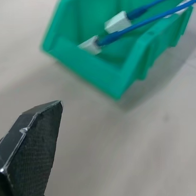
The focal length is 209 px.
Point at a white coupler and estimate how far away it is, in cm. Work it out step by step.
Position in the image: (119, 21)
Edges: (105, 29), (127, 17)
Apparent span = √((127 - 105)² + (29 - 17)²) = 25 px
Actual span ≈ 3.5 cm
Depth = focal length × actual span / apparent span = 209 × 3.5 / 25 = 29.3 cm
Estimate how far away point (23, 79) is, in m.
0.251
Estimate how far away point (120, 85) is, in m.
0.214
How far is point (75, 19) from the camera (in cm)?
25.2
